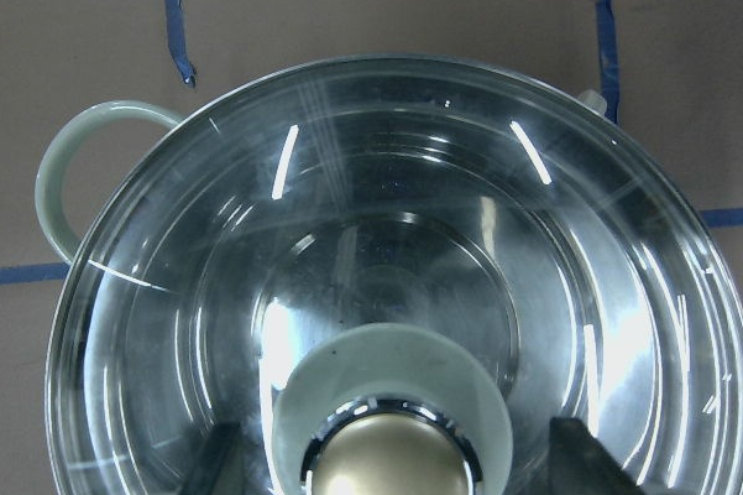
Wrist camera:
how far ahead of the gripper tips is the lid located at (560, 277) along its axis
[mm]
Approximately 96 millimetres.
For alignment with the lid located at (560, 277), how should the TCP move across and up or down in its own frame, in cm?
Right 8.1 centimetres, then up 3.0 centimetres.
